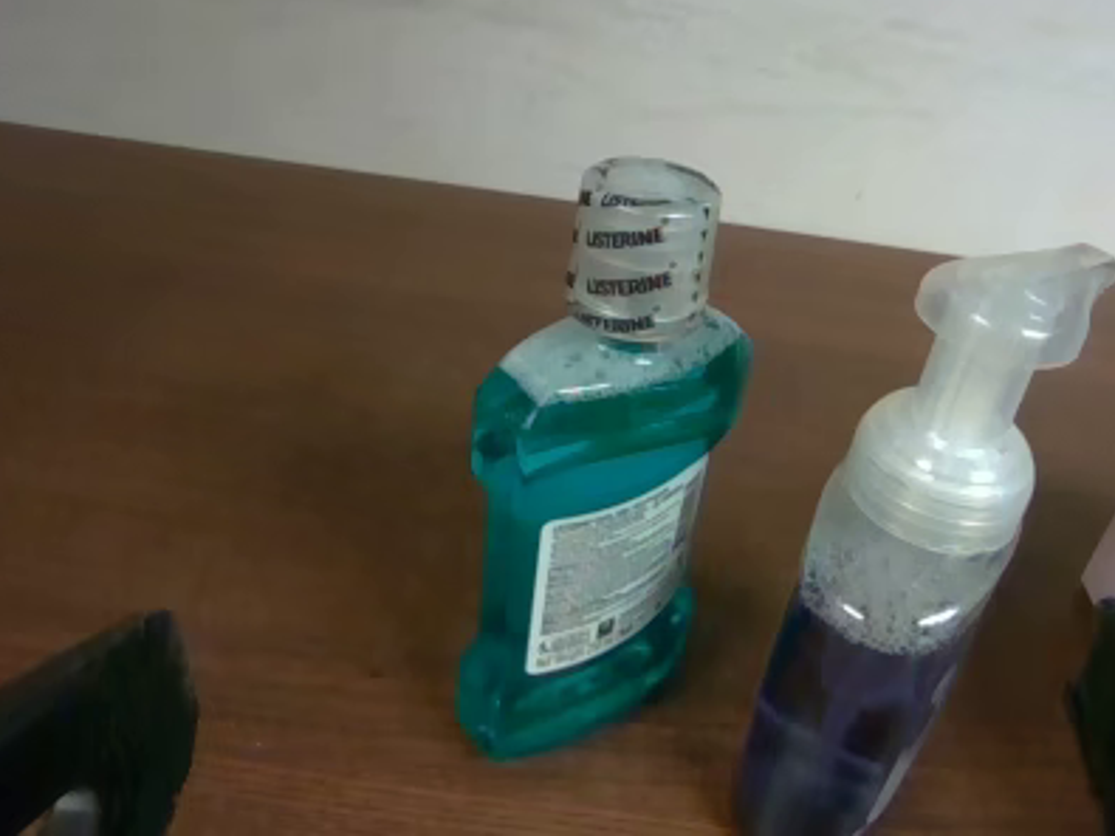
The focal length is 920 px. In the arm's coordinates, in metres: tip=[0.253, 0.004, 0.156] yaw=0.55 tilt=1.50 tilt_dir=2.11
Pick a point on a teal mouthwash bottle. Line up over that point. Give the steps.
Teal mouthwash bottle: pixel (605, 408)
Where the gripper would land: below the image
Gap right in the image ≈ -0.001 m
Gap up in the image ≈ 0.103 m
Image right, in the arm's axes = (cos(yaw), sin(yaw)) = (cos(0.55), sin(0.55)) = (0.853, 0.523)
Image up, in the arm's axes = (-sin(yaw), cos(yaw)) = (-0.523, 0.853)
Move = gap right · image right + gap up · image up = -0.001 · (0.853, 0.523) + 0.103 · (-0.523, 0.853) = (-0.055, 0.087) m
Target = tip + move = (0.253, 0.004) + (-0.055, 0.087) = (0.198, 0.091) m
Distance to move = √((-0.055)² + 0.087²) = 0.103 m
Lined up before the move (within 0.02 m)? 0.103 ≥ 0.02, so no
